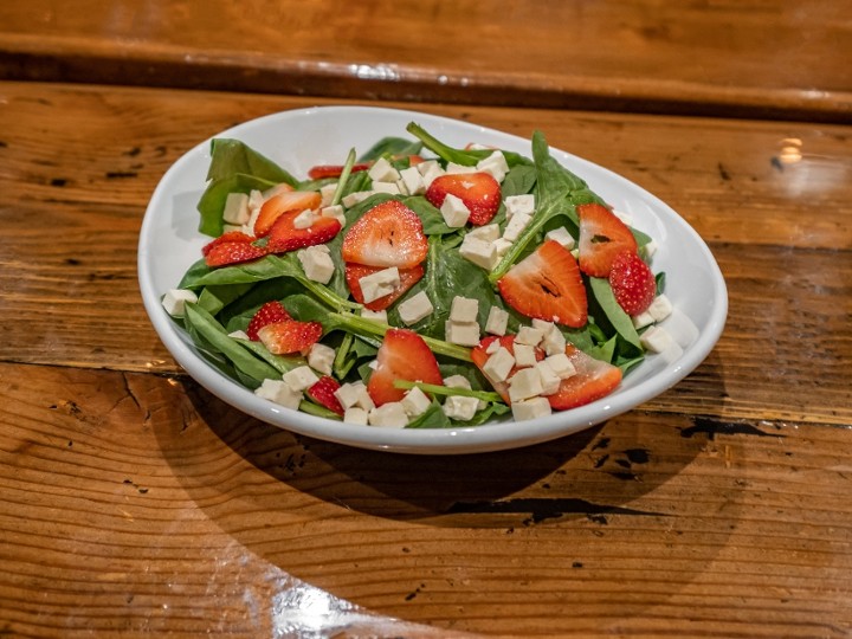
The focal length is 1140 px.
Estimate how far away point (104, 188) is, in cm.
61.7
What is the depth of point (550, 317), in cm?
48.8
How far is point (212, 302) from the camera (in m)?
0.49
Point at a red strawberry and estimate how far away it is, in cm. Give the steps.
Pixel: (547, 286)
Edges: (512, 266), (587, 309)
Size in pixels = sqrt((587 - 512)^2 + (309 - 266)^2) = 86 px
Physical size: about 3.7 cm
Distance from the camera = focal length * physical size / size in pixels = 1140 * 3.7 / 86 = 49.0 cm
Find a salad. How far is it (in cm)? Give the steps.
Pixel: (418, 285)
Edges: (187, 271), (666, 299)
Size in pixels = sqrt((666 - 187)^2 + (299 - 271)^2) = 480 px
Physical size: about 20.7 cm
Distance from the camera = focal length * physical size / size in pixels = 1140 * 20.7 / 480 = 49.2 cm
